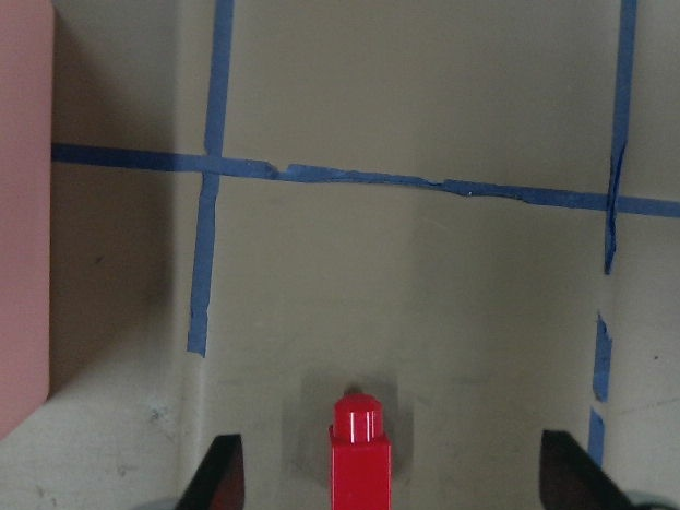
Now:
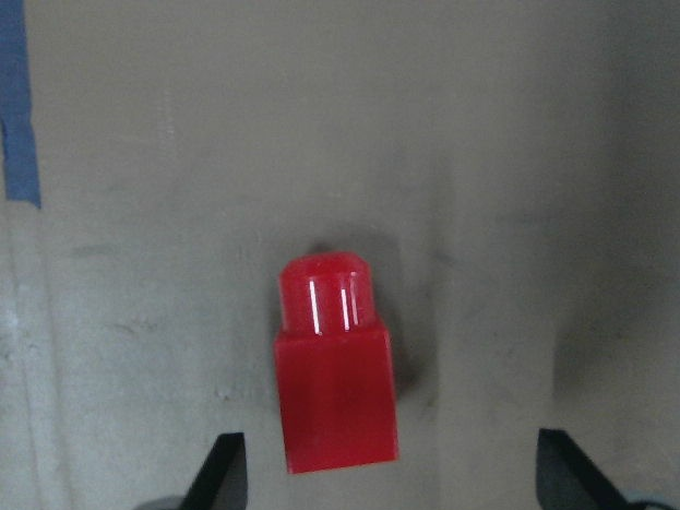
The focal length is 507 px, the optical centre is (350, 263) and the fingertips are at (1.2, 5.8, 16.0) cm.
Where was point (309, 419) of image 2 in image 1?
[346, 488]
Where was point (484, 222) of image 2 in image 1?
[444, 381]
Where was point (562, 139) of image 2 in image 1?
[488, 338]
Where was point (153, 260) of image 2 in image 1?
[261, 390]
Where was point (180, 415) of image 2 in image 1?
[265, 479]
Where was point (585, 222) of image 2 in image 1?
[499, 384]
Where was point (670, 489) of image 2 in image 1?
out of view
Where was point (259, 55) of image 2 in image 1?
[331, 285]
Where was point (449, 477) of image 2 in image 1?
out of view
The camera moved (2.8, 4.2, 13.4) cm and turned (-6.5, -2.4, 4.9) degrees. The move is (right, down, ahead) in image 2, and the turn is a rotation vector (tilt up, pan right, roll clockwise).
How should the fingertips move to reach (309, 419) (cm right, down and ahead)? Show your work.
Same point in image 1: (346, 488)
Lens distortion: small
Without the rotation = (346, 488) rotated by (6.5, 2.4, -4.9) degrees = (383, 421)
Parallax in x = 383 − 309 = 74 px
Pixels from centre = 383 − 350 = 33 px
Depth = (focal length × move right − pixels from centre × move ahead) / parallax = (507 × 2.8 − 33 × 13.4) / 74 = (1419.6 − 442.2) / 74 = 977.4 / 74 = 13.2 cm
Right of the camera = (x − centre x) × depth / focal length = (309 − 350) × 13.2 / 507 = -1.1 cm
Down from the camera = (y − centre y) × depth / focal length = (419 − 263) × 13.2 / 507 = 4.1 cm
From the fingertips = (right, down, depth) − fingertips = (-1.1, 4.1, 13.2) − (1.2, 5.8, 16.0) = (-2.3, -1.7, -2.8) cm
Is that point where the fingertips would close? no
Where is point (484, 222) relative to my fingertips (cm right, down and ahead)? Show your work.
Same point in image 1: (444, 381)
Lens distortion: small
Without the rotation = (444, 381) rotated by (6.5, 2.4, -4.9) degrees = (471, 313)
Parallax in y = 313 − 222 = 91 px
Pixels from centre = 313 − 263 = 50 px
Depth = (focal length × move down − pixels from centre × move ahead) / parallax = (507 × 4.2 − 50 × 13.4) / 91 = (2129.4 − 670) / 91 = 1459.4 / 91 = 16.0 cm
Right of the camera = (x − centre x) × depth / focal length = (484 − 350) × 16.0 / 507 = 4.2 cm
Down from the camera = (y − centre y) × depth / focal length = (222 − 263) × 16.0 / 507 = -1.3 cm
From the fingertips = (right, down, depth) − fingertips = (4.2, -1.3, 16.0) − (1.2, 5.8, 16.0) = (3.0, -7.1, 0.0) cm
Is that point where the fingertips would close? no
